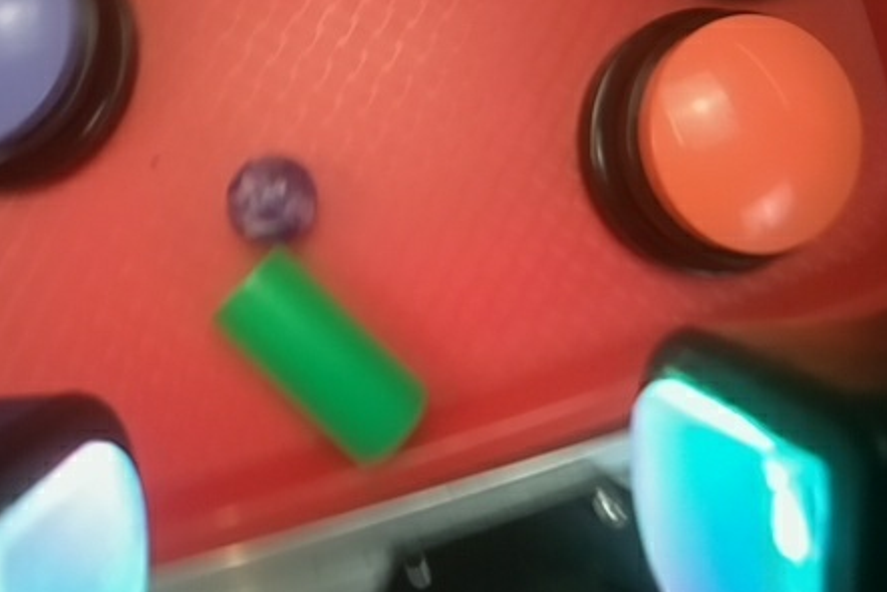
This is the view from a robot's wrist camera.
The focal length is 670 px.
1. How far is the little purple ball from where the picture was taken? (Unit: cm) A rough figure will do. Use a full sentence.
Seen from the camera, the little purple ball lies at a depth of 19 cm.
